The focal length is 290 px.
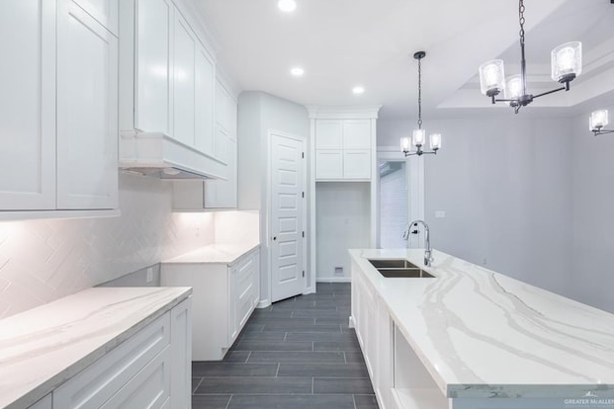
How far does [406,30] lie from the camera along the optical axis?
2.64m

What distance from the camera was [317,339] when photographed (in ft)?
9.78

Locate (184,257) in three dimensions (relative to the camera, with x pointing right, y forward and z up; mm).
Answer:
(-1206, 2814, -520)

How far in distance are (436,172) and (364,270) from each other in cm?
364

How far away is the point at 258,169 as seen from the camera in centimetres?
389

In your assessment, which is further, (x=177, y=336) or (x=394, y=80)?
(x=394, y=80)

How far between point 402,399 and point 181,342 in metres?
1.22

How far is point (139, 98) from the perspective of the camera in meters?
1.58

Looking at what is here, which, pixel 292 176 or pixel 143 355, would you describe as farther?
pixel 292 176

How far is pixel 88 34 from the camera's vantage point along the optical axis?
1331 mm

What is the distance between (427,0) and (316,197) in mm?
3381

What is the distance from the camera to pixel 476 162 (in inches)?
203

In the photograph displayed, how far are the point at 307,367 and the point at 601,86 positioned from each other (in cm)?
527

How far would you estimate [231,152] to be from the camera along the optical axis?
366 cm

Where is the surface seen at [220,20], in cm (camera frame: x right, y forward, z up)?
(-74, 247, 159)

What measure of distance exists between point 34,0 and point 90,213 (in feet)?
2.80

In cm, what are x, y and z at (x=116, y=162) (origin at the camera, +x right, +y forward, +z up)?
(-102, 153, 23)

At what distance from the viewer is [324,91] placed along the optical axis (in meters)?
3.96

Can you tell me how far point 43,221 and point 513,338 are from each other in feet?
7.04

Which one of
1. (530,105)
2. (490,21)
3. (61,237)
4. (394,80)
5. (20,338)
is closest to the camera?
(20,338)

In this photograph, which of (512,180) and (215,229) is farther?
(512,180)

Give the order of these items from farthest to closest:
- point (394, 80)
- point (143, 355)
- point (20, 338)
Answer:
point (394, 80) → point (143, 355) → point (20, 338)

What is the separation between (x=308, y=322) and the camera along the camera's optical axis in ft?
11.2
